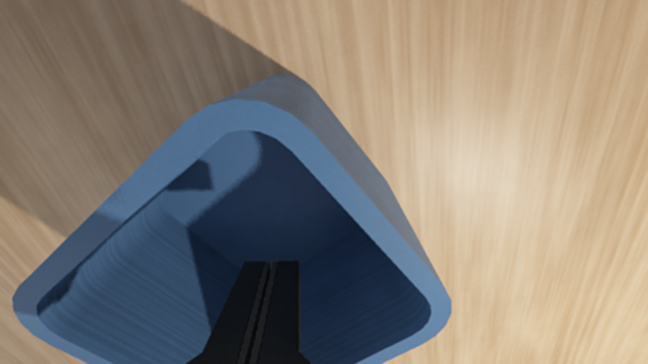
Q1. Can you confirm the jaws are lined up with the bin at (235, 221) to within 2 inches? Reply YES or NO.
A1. YES

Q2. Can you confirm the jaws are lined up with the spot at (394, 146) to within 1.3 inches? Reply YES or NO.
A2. NO

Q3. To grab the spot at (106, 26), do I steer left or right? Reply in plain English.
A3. To line up with the spot at (106, 26), the gripper must shift left.

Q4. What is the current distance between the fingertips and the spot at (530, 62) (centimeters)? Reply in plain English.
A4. The gap from the gripper tips to the spot at (530, 62) is around 13.9 centimeters.

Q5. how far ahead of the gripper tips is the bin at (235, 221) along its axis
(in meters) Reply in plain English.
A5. The approach depth from the fingertips to the bin at (235, 221) is about 0.047 meters.

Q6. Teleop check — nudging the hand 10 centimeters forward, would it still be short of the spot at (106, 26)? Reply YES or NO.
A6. NO

